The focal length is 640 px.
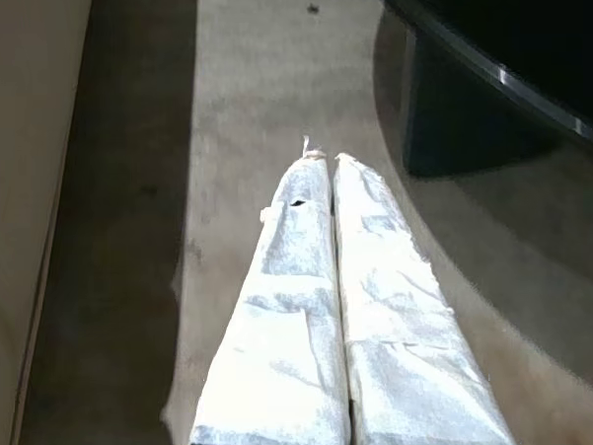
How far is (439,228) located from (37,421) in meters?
0.56

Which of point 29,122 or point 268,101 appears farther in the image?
point 268,101

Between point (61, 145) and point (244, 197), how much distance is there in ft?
0.88

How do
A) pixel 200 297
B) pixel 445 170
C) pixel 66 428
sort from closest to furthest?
pixel 66 428 → pixel 200 297 → pixel 445 170

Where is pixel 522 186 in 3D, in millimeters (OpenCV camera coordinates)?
(318, -51, 922)

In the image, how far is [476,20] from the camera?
42.1 centimetres

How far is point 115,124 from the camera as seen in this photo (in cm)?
90.4

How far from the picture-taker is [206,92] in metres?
0.94

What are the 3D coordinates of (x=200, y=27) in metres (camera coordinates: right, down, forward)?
(-0.154, -0.311, 1.011)

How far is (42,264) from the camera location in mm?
589

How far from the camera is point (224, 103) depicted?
3.071 ft

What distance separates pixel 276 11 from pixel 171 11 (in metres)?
0.17

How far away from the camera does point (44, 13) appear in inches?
22.80

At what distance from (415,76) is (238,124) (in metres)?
0.29

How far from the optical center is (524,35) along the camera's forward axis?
0.42 metres

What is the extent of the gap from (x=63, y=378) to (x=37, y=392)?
0.100 feet

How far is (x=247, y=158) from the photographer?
0.89 meters

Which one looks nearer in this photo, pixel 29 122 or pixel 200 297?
pixel 29 122

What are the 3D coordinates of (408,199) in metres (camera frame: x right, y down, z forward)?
(0.154, -0.032, 0.899)

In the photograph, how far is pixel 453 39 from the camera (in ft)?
1.33

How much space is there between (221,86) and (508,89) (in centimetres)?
62.6

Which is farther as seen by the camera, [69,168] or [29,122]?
[69,168]

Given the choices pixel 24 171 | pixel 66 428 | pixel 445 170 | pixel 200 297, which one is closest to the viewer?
pixel 24 171
